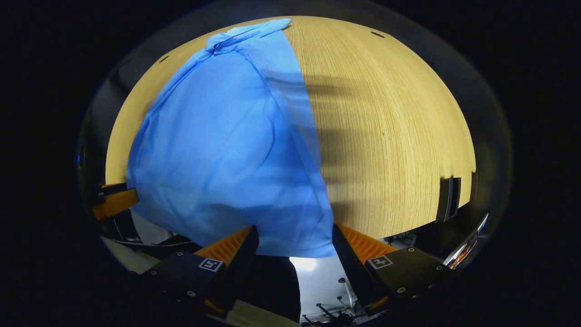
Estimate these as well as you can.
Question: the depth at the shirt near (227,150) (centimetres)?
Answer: about 14.3 cm

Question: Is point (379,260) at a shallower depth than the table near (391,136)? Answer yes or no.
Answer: yes

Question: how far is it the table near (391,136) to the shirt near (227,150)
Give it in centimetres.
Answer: about 18.4 cm

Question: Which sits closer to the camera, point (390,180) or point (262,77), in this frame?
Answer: point (390,180)

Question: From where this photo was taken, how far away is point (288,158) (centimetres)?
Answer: about 13.8 cm

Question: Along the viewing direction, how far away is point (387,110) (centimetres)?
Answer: about 14.0 cm

